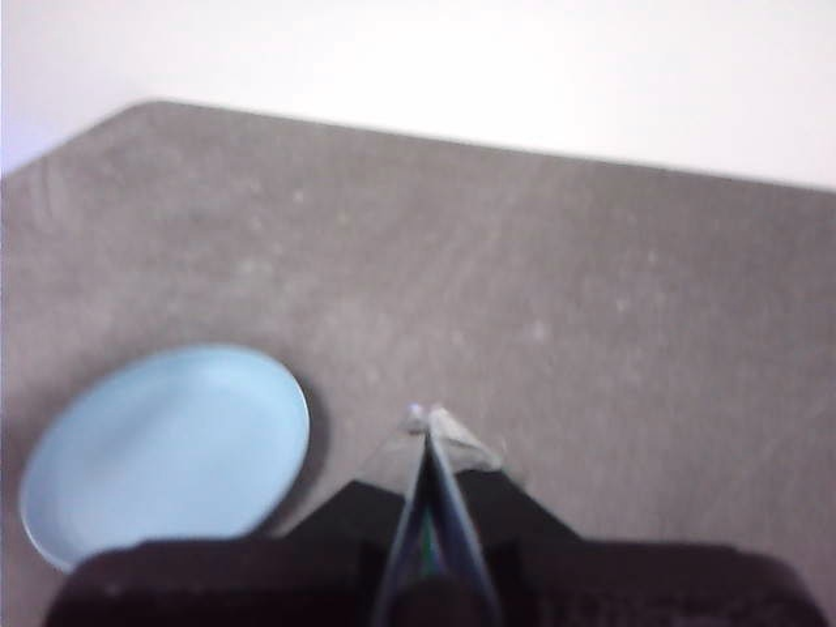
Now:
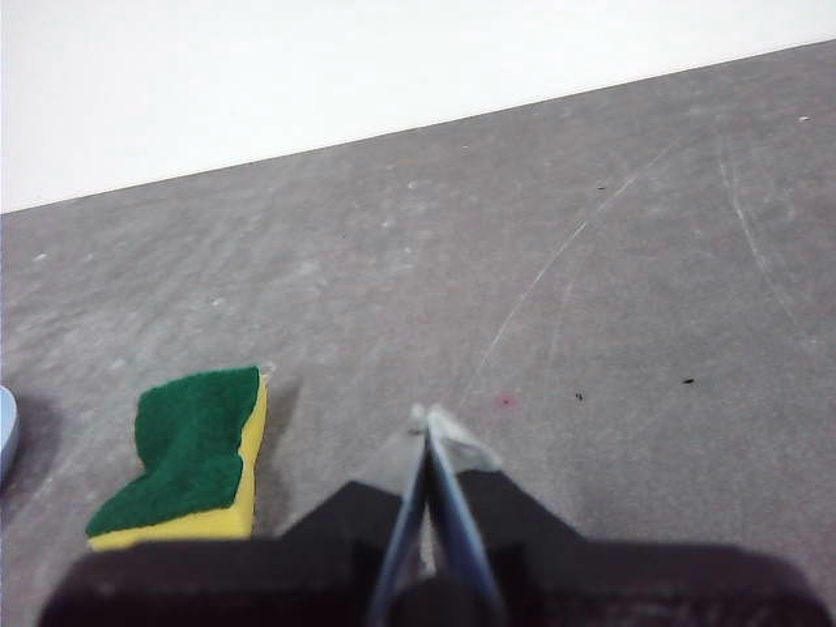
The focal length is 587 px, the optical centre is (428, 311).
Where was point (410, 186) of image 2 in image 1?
[651, 258]
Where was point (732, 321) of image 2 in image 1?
out of view
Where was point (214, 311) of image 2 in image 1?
[455, 348]
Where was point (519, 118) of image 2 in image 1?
[782, 203]
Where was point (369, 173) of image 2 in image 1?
[610, 217]
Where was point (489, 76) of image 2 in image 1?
[767, 145]
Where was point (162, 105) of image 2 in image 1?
[431, 70]
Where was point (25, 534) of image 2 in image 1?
hidden
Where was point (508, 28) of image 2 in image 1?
[811, 108]
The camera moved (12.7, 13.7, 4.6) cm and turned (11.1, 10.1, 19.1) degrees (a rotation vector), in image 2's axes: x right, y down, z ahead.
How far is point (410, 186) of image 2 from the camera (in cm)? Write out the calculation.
Match in image 1: (651, 258)
Lens distortion: small
With the camera's turn undone = (651, 258) rotated by (-11.1, -10.1, -19.1) degrees = (530, 320)
Parallax in y = 320 - 186 = 134 px
Pixels from centre = 320 - 311 = 9 px
Depth = (focal length * move down - pixels from centre * move ahead) / parallax = (587 * 13.7 - 9 * 4.6) / 134 = (8041.9 - 41.4) / 134 = 8000.5 / 134 = 59.7 cm
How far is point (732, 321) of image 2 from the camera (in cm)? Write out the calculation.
Match in image 1: out of view, so can't triangulate
Depth: about 31.9 cm
